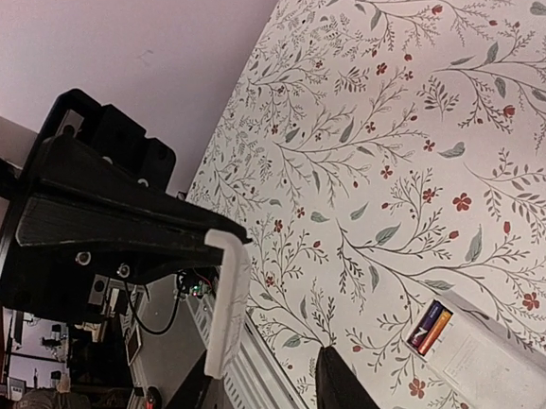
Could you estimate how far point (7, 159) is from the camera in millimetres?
98

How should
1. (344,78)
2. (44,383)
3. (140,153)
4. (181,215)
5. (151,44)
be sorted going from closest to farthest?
1. (181,215)
2. (140,153)
3. (344,78)
4. (151,44)
5. (44,383)

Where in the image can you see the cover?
(227, 301)

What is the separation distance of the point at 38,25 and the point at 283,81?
0.525 meters

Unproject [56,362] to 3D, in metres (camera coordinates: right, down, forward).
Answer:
(-2.420, 1.803, 2.772)

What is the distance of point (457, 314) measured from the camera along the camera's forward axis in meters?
0.217

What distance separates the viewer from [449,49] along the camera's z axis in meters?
0.282

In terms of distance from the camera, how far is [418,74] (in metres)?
0.311

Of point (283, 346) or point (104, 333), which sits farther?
point (104, 333)

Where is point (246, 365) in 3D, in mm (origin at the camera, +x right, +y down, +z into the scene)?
(-37, 233, 429)

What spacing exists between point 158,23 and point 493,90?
2.089ft

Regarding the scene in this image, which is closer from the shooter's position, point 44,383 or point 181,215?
point 181,215

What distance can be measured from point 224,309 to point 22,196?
3.42 inches

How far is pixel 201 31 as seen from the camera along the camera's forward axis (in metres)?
0.638

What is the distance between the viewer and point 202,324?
21.62 inches

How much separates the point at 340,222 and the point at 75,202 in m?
0.303

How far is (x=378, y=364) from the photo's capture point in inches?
10.81

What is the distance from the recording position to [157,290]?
76.9 cm
